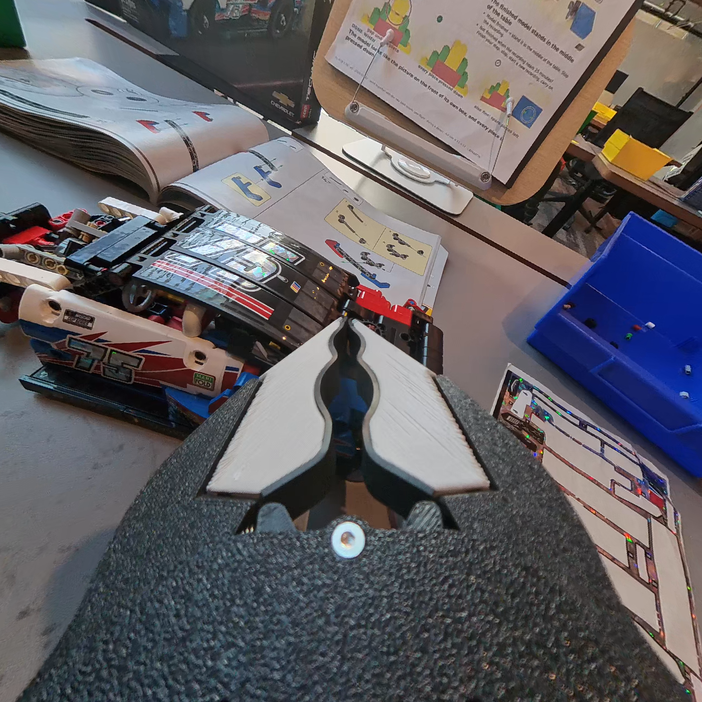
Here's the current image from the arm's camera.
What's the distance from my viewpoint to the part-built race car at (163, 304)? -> 174 millimeters.
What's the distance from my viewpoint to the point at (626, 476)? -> 238 millimeters.
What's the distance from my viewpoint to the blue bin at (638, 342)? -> 401 millimeters.
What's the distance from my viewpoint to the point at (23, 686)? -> 96 millimeters.
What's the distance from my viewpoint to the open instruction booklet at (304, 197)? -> 315 millimeters.
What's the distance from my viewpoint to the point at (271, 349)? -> 132 millimeters.
